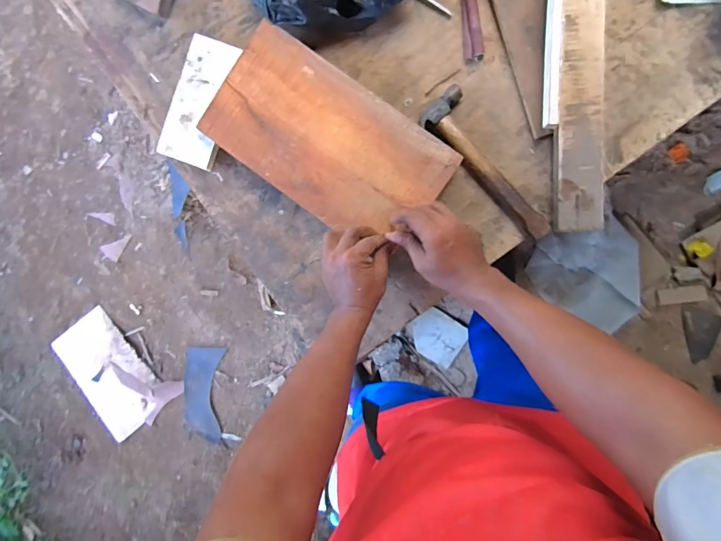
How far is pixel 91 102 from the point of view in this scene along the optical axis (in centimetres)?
158.7

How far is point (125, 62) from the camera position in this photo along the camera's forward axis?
65.1 centimetres

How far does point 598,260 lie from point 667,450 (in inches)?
45.42

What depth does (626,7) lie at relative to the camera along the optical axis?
610mm

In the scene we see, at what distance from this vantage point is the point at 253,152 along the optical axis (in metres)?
0.611

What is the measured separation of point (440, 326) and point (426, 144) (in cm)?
90.0

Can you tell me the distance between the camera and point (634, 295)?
1329 millimetres

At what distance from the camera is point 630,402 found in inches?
13.62

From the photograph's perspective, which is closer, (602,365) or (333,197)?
(602,365)

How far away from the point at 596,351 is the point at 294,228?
44.3cm

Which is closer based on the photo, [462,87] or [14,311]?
[462,87]

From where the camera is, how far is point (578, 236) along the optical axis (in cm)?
133.9

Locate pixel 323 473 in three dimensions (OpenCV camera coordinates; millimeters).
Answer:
(-37, 204, 400)

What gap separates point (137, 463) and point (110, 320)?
0.546 meters

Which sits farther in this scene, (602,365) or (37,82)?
(37,82)

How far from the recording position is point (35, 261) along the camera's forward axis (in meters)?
1.533

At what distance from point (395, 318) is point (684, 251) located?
122.5cm

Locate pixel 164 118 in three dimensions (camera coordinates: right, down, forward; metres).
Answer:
(-0.319, -0.245, 0.653)

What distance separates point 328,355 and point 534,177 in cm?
41.2

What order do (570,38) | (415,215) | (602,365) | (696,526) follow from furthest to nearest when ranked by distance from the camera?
(570,38), (415,215), (602,365), (696,526)

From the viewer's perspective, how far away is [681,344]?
1.335m

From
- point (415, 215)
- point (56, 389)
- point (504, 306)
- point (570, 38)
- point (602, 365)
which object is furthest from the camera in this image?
point (56, 389)

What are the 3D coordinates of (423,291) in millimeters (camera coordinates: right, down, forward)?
(96, 33, 635)
